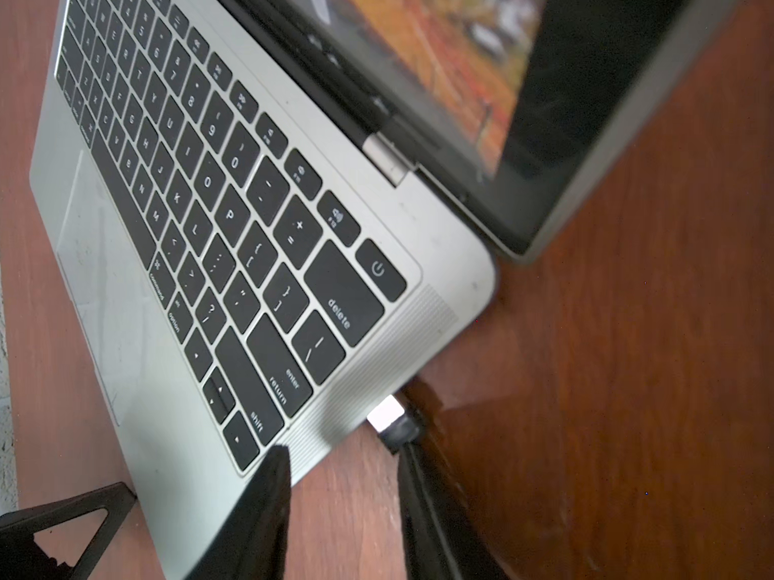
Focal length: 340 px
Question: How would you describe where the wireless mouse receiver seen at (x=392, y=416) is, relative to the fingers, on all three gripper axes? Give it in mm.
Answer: Right by 11 millimetres / up by 11 millimetres / forward by 7 millimetres.

